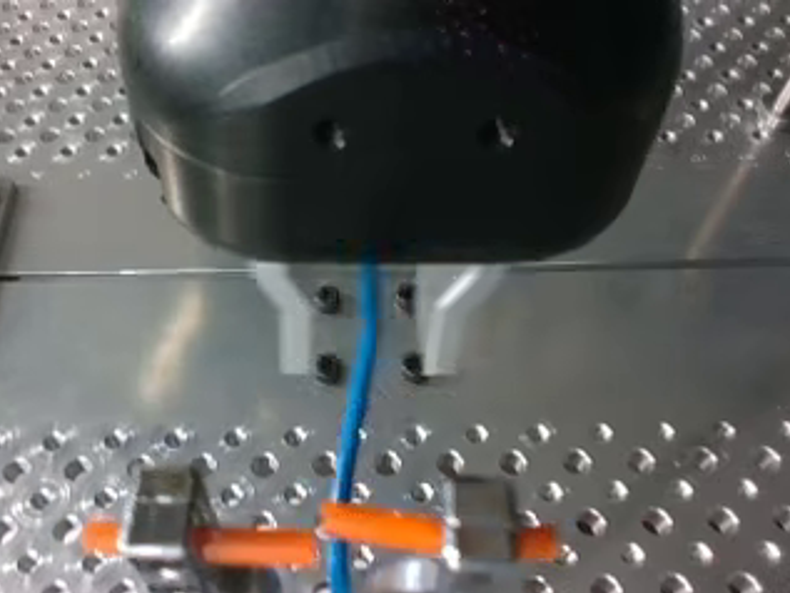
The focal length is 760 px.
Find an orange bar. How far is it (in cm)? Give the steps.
Location: (407, 531)
Edge pixels: (322, 517), (443, 538)
Span in the image = sqrt((443 - 322)**2 + (538 - 517)**2) = 123 px
Physical span ~ 1.1 cm
Distance = focal length * physical span / span in the image = 760 * 1.1 / 123 = 6.8 cm
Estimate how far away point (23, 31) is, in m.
0.38
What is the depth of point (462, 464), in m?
0.24
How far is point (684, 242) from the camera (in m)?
0.29
